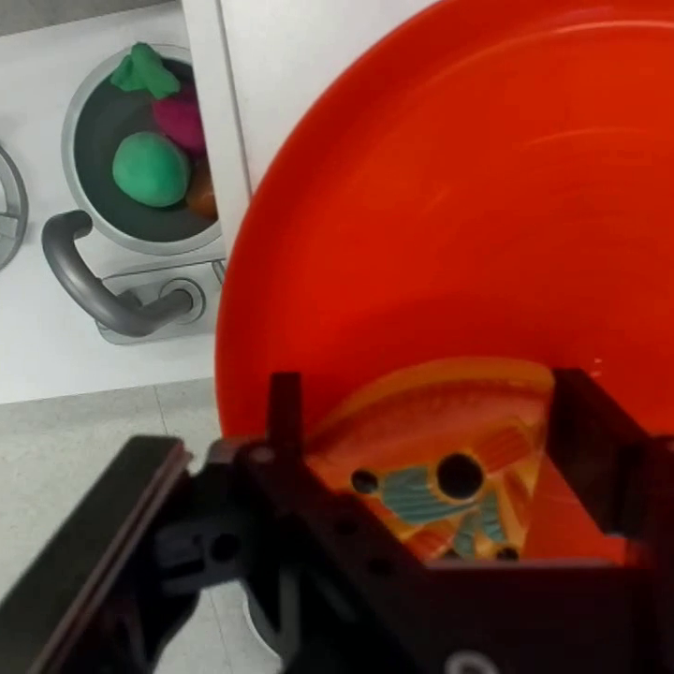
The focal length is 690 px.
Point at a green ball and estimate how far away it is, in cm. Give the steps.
Location: (151, 168)
Opposite edges: (114, 153), (187, 185)
Size in pixels = sqrt((187 - 114)^2 + (185 - 153)^2) = 80 px
Physical size: about 6.6 cm
Distance = focal length * physical size / size in pixels = 690 * 6.6 / 80 = 56.9 cm
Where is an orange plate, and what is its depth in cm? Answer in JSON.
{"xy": [554, 207], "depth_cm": 16.6}
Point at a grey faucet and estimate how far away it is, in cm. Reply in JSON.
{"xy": [85, 284], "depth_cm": 41.7}
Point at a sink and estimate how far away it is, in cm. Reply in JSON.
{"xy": [95, 139], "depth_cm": 57.4}
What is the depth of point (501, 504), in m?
0.167
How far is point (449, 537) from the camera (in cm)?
16.8
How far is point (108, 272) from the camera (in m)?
0.581
